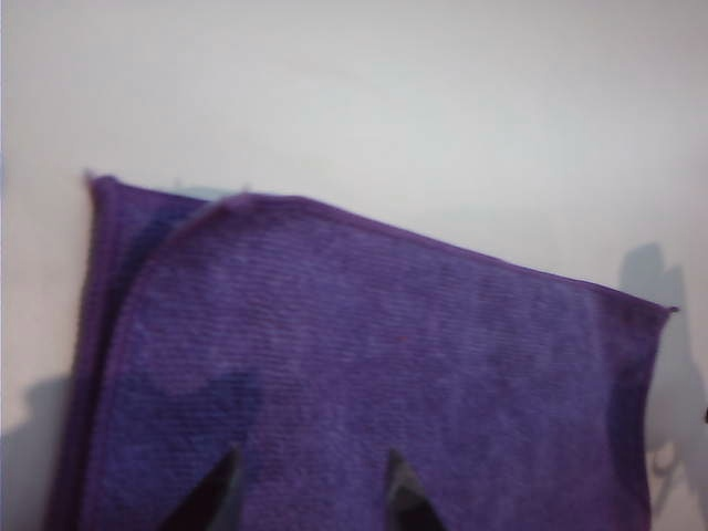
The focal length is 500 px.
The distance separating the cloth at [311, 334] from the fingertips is 7cm.
